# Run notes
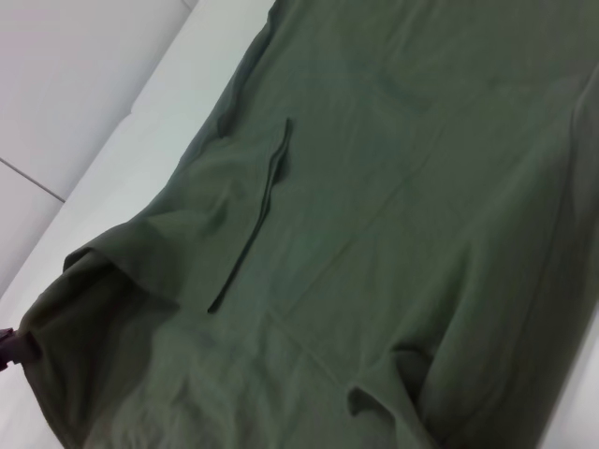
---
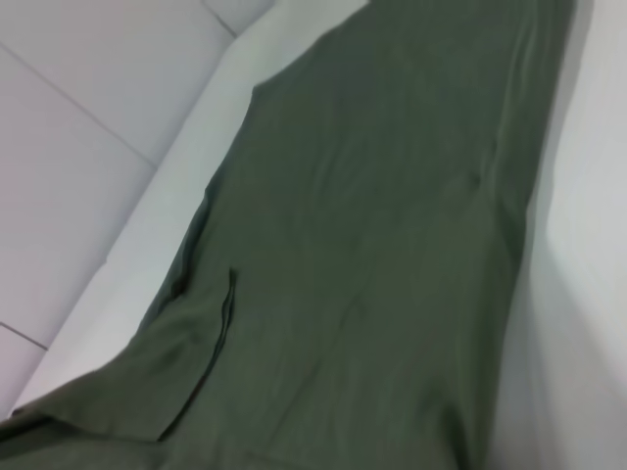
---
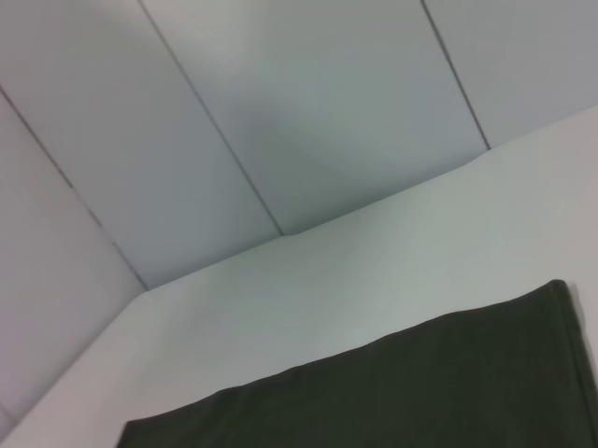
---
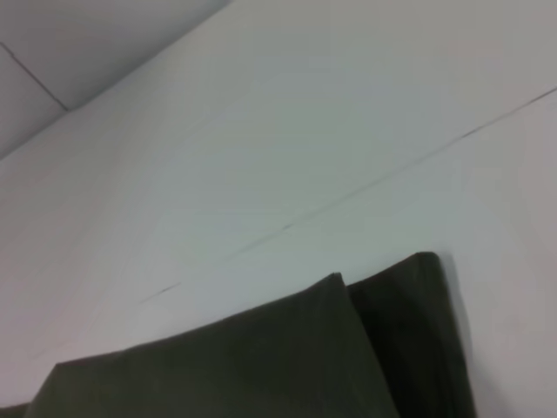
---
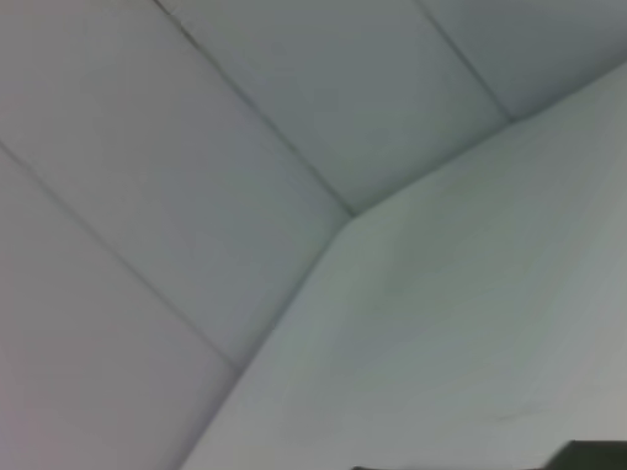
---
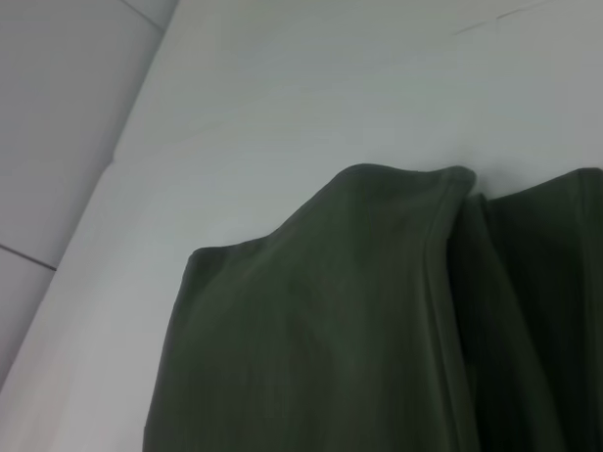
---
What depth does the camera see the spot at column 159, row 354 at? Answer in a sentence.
The spot at column 159, row 354 sits about 47.8 centimetres away.
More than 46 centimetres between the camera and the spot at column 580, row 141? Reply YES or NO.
NO
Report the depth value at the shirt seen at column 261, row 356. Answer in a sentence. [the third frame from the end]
Its depth is about 29.5 centimetres.
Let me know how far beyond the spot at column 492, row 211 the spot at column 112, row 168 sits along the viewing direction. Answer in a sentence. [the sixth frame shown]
That's about 50.2 centimetres.
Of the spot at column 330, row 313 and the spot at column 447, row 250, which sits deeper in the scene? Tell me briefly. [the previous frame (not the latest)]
Probably the spot at column 330, row 313.
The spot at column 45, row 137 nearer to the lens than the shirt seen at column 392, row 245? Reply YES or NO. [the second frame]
NO
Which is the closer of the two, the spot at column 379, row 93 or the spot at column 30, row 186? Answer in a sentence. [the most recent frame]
The spot at column 379, row 93 sits closer.
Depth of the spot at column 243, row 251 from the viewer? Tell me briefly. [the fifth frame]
Around 119.9 centimetres.
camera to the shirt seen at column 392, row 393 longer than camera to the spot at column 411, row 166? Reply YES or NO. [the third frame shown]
NO
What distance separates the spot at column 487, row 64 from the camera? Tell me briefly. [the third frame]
Maybe 78.9 centimetres.
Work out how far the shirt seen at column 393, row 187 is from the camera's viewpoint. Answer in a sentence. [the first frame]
I'd estimate 33.5 centimetres.
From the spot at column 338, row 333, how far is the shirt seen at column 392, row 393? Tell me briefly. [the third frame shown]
Close to 14.6 centimetres.
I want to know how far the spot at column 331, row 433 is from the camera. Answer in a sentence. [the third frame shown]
The depth is 48.4 centimetres.
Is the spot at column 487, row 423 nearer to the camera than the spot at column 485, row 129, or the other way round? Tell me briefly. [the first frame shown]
Looks like the spot at column 487, row 423.
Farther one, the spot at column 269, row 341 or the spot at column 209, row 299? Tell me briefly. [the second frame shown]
the spot at column 209, row 299
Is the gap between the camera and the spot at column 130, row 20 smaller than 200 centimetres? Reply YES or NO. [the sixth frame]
YES
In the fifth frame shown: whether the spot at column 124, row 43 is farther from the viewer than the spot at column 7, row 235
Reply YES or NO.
YES
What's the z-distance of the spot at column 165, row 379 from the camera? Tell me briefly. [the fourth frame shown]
32.9 centimetres from the camera.
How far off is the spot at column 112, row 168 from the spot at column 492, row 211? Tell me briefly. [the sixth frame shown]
Somewhere around 61.3 centimetres.
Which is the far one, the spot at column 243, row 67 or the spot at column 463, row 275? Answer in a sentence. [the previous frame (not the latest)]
It would be the spot at column 243, row 67.
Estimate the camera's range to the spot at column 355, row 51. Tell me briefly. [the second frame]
Around 67.8 centimetres.
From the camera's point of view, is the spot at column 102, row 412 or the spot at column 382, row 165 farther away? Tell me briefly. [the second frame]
Probably the spot at column 102, row 412.
